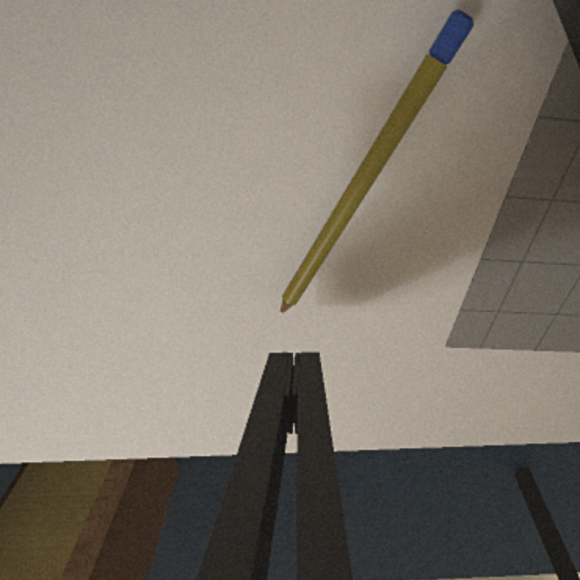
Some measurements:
Depth of the pen at [381, 149] from the viewer, in inches?
=> 4.2 inches
Hey, which is nearer the camera, point [301, 340] or point [61, 77]?
=> Point [61, 77]
Measured from the camera, is point [445, 43] farther than point [552, 203]? (Y/N)
=> N
Pick the nearer of point [151, 14] and point [94, 402].
=> Point [151, 14]
How far does the camera sit from point [320, 155], in inches?
=> 4.5 inches
Point [61, 77] from the pen at [381, 149], distance, in inches?
=> 3.8 inches
So how far is point [320, 155] from point [552, 203], in inches?
=> 3.4 inches
